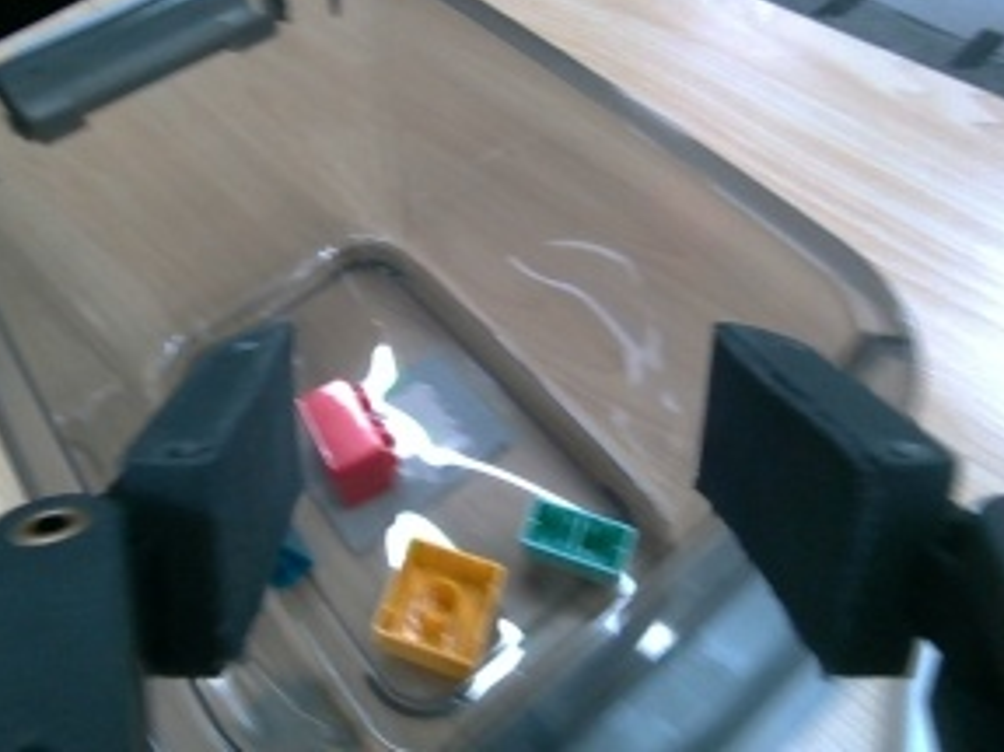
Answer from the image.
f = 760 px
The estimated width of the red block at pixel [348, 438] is 23 mm.
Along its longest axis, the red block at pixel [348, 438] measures 43 mm.
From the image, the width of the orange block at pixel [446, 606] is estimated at 34 mm.
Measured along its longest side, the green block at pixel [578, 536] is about 34 mm.
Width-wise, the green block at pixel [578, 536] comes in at 20 mm.
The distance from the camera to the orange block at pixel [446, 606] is 231 mm.
